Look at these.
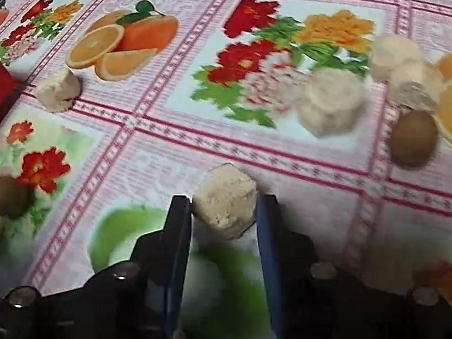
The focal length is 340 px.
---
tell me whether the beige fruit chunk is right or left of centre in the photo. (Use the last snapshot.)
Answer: right
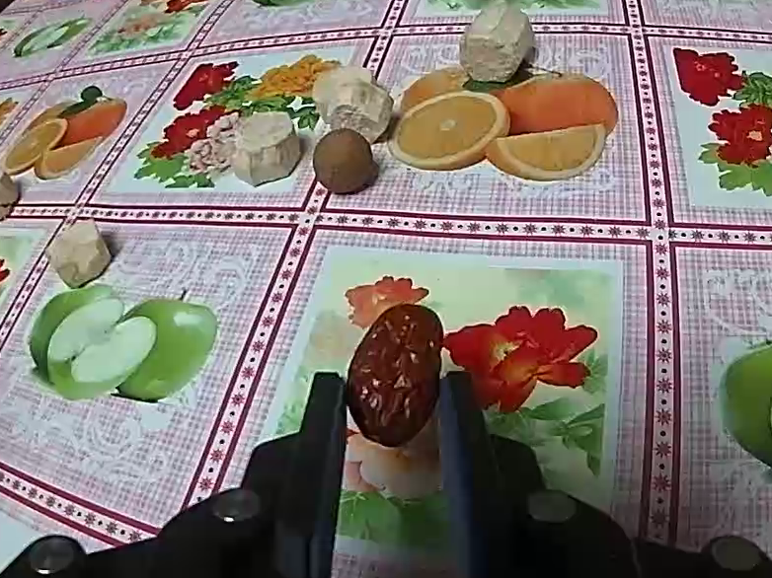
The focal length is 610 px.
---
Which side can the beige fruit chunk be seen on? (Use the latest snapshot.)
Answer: left
